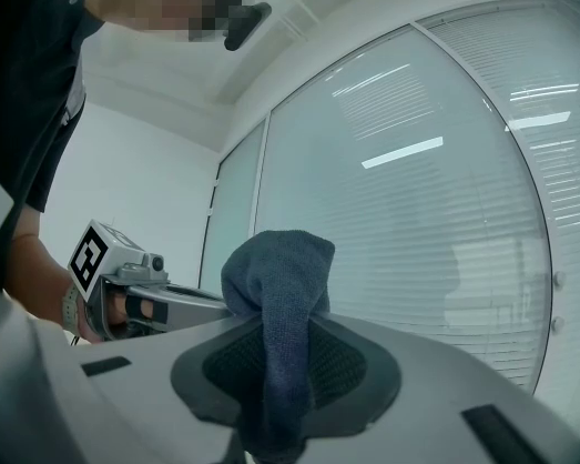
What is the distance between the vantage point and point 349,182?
1.793 feet

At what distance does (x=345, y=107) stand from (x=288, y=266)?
795 millimetres

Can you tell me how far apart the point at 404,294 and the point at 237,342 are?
451mm

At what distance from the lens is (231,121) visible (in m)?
1.809

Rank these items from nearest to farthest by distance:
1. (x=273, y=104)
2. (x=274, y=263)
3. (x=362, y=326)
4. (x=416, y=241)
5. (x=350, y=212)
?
(x=362, y=326)
(x=274, y=263)
(x=416, y=241)
(x=350, y=212)
(x=273, y=104)

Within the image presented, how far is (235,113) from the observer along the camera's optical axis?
5.775 feet

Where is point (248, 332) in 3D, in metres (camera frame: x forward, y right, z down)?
(0.076, -0.020, 0.051)

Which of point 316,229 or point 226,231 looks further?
point 226,231

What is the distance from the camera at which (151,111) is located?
1283 mm

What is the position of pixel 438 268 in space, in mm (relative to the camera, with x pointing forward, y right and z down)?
(323, 355, 89)

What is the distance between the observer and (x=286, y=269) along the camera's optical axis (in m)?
0.099

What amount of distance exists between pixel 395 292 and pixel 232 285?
1.434ft

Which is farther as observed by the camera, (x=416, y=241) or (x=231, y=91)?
(x=231, y=91)

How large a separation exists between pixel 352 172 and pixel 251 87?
2.025 metres

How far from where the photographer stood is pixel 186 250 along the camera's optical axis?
4.823 feet

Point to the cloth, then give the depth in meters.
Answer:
(280, 308), 0.089 meters

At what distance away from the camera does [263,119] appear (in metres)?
1.128

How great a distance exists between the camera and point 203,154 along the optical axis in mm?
1642
